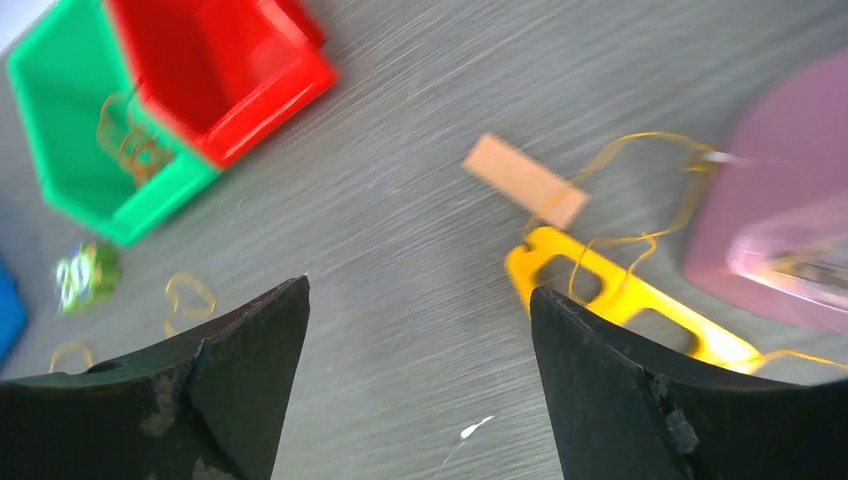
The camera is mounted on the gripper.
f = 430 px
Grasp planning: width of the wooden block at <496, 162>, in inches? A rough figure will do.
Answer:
1 in
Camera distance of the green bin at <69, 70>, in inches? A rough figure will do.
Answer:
15 in
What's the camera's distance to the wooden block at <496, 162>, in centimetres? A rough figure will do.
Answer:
27 cm
